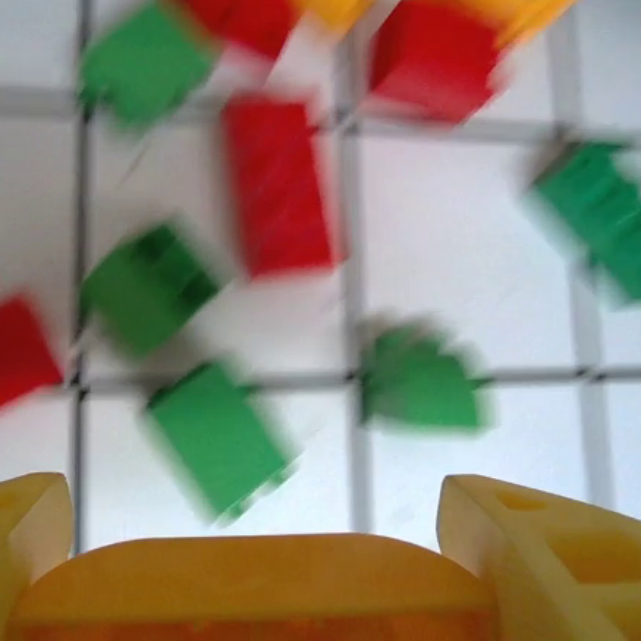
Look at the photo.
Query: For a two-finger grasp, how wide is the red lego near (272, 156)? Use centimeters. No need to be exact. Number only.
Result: 3
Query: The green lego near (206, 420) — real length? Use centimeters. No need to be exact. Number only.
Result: 4
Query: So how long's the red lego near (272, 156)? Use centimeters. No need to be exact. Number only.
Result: 6
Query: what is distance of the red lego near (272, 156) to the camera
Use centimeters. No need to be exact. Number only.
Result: 20
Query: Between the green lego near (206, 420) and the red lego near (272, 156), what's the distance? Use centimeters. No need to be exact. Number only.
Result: 9
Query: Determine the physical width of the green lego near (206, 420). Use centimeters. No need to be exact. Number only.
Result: 3
